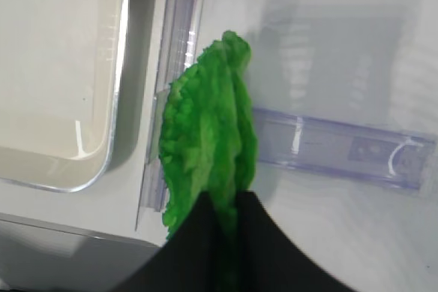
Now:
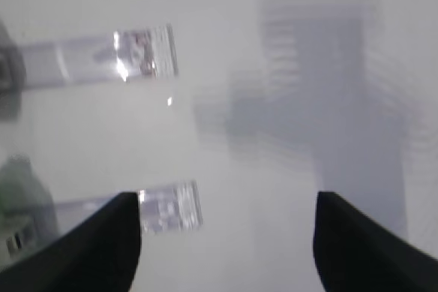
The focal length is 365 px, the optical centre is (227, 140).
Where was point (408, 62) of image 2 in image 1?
out of view
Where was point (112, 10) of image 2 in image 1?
out of view
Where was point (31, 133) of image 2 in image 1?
[294, 7]
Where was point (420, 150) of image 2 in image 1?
out of view
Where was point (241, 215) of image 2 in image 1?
out of view
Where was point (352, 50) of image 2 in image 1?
out of view
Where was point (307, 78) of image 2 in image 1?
out of view
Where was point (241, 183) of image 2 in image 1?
out of view
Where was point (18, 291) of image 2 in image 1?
on the gripper
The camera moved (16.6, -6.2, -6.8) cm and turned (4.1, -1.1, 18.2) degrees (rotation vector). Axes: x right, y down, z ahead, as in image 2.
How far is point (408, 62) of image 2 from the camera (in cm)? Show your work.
In image 1: out of view, so can't triangulate
Estimated depth: about 27.0 cm
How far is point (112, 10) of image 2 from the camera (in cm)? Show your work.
In image 1: out of view, so can't triangulate
Estimated depth: about 26.0 cm
